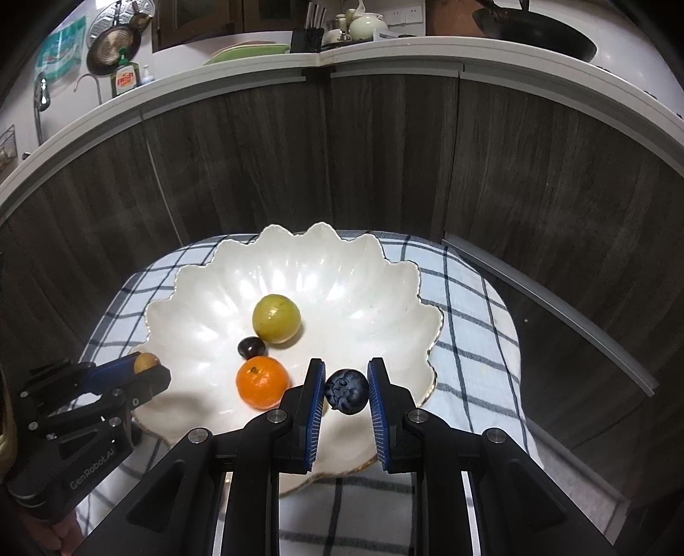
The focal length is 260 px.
Looking through the camera, point (159, 315) is about 227mm away.
The vector from point (212, 326) to point (159, 315) has a length of 65mm.
The distance between the lens and point (147, 207) is 421mm.
Of point (159, 347) and point (190, 332), the one nearer the lens is point (159, 347).
The direct distance between point (369, 308) and point (159, 347) works out to 223mm.
In camera coordinates, point (388, 262) has a depth of 262mm.
